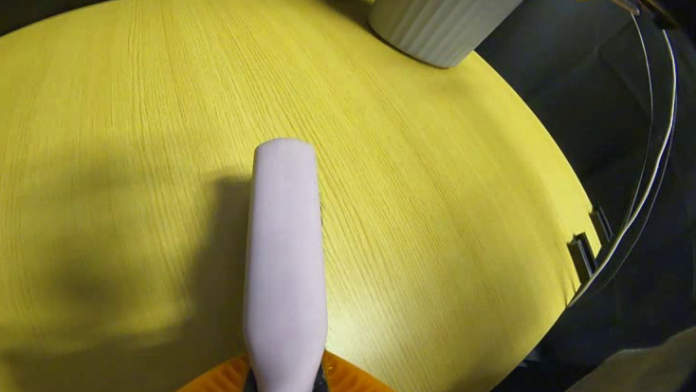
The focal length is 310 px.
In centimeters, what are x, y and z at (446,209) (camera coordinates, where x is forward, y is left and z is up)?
(25.3, -8.5, -1.2)

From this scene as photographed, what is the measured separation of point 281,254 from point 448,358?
183 mm

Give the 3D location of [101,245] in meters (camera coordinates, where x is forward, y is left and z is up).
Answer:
(0.134, 0.144, -0.031)

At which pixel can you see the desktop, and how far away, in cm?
[74, 183], 13.8 cm

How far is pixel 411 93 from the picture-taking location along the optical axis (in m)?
0.307

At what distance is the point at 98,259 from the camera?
129 mm

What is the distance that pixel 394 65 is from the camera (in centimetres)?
32.5

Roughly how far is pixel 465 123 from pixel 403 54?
12.5 cm

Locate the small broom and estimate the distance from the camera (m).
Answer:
[284, 269], 0.105 m

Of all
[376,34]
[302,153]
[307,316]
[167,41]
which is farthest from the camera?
[376,34]

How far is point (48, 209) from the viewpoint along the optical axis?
0.404 ft

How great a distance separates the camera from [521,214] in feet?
1.005

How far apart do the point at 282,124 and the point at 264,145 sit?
3.57 inches

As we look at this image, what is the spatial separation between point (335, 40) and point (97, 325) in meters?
0.367

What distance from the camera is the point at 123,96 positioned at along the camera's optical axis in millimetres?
176

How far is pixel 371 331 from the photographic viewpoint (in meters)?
0.181

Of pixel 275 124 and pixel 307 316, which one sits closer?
pixel 307 316

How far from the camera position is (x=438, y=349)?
197 mm

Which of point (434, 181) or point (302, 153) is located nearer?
point (302, 153)
